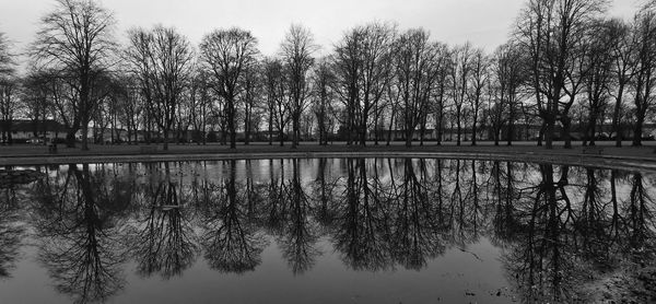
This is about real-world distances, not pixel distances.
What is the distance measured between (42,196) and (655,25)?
48114 millimetres

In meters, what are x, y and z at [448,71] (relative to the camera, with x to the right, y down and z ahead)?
(17.63, -11.73, 52.56)

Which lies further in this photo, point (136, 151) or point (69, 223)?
point (136, 151)

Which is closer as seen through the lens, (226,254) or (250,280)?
(250,280)

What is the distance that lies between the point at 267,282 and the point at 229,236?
3.17m

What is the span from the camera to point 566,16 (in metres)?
33.4

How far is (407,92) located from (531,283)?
42.9 metres

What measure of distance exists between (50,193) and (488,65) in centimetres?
5564

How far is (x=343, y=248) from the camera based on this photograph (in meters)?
8.23

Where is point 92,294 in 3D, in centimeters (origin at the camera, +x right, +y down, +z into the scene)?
(-393, 238, 601)

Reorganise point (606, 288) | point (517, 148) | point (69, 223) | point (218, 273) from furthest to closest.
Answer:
point (517, 148)
point (69, 223)
point (218, 273)
point (606, 288)

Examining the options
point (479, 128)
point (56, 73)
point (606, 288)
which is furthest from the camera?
point (479, 128)

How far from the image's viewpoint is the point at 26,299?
19.0 ft

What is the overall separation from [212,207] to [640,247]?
11.6 metres

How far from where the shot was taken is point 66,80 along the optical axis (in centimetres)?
3662

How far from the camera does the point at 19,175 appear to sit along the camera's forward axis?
19688 millimetres

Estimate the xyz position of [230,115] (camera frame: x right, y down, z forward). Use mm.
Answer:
(-11443, -4283, 42125)

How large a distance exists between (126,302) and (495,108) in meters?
61.3

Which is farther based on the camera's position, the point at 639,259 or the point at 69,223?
the point at 69,223

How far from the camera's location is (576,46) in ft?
114

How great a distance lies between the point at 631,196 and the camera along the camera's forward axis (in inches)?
523

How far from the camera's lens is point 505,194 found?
14.4 m

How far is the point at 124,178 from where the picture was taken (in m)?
19.8
